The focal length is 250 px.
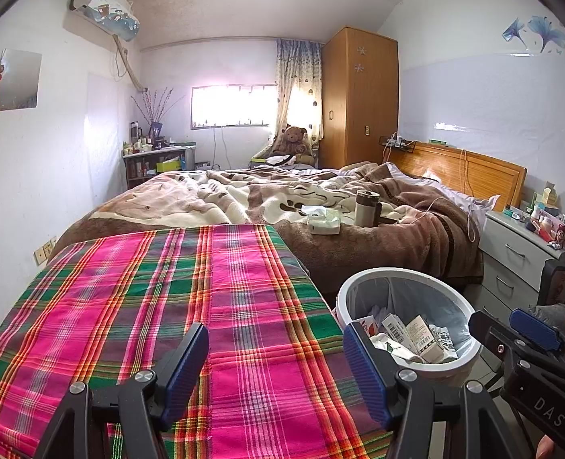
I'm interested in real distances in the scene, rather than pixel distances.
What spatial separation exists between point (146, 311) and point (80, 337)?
0.354 ft

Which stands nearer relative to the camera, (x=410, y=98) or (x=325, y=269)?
(x=325, y=269)

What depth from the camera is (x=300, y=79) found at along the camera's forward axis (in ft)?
7.971

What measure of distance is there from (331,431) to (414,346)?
203mm

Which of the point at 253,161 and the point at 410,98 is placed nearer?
the point at 410,98

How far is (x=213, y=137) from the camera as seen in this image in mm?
2614

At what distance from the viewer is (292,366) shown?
22.6 centimetres

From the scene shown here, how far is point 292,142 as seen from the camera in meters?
2.623

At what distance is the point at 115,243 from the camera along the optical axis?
0.484 m

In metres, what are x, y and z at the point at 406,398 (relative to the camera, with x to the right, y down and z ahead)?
(0.041, 0.053, 0.059)

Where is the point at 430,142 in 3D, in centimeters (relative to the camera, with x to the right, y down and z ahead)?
(111.0, -69.6, 156.1)

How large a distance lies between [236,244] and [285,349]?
286 millimetres

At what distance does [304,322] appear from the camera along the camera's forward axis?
29.4 cm

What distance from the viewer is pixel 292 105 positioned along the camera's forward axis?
253.4 centimetres

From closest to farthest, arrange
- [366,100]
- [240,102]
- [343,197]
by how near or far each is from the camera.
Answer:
[343,197] < [366,100] < [240,102]

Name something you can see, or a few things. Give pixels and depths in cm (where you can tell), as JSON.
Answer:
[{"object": "steel mug", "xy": [367, 207], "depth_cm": 81.9}, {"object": "plaid-covered table", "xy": [184, 301], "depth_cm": 32.1}, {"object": "white tissue pack", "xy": [323, 223], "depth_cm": 74.3}, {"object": "white round trash bin", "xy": [403, 275], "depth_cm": 41.3}, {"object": "wardrobe", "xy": [357, 96], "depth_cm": 192.8}, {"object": "grey cluttered nightstand", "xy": [522, 253]}]

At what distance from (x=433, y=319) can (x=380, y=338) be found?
0.170 meters

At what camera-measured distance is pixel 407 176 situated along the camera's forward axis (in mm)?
1589
